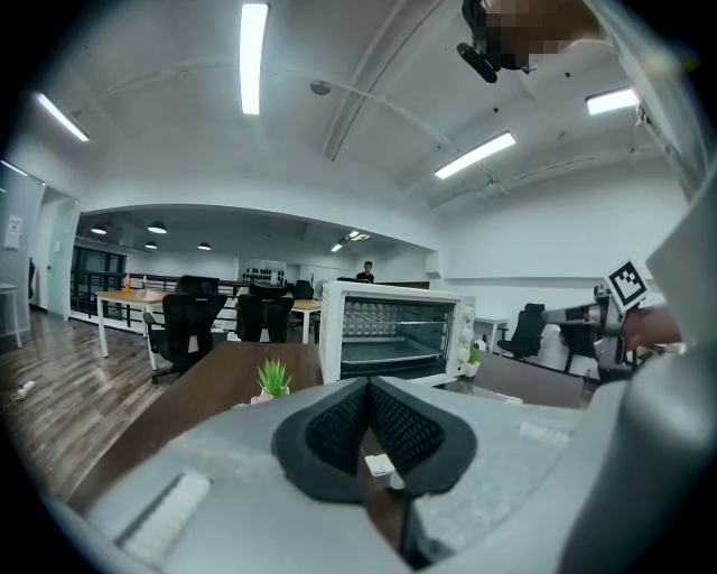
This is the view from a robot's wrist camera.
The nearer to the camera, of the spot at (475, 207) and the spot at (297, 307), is the spot at (297, 307).
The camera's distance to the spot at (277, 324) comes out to 1.56 m.
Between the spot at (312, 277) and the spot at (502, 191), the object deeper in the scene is the spot at (312, 277).
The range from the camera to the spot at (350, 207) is 2.74 m.
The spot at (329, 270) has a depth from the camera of 4.70 m.
